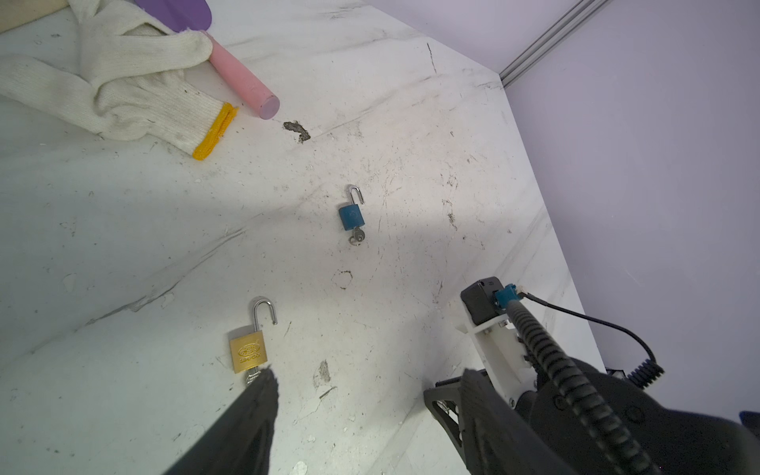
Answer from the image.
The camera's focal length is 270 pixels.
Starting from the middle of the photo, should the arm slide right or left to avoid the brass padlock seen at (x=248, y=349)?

Right.

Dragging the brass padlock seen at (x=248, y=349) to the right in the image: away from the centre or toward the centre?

Toward the centre.

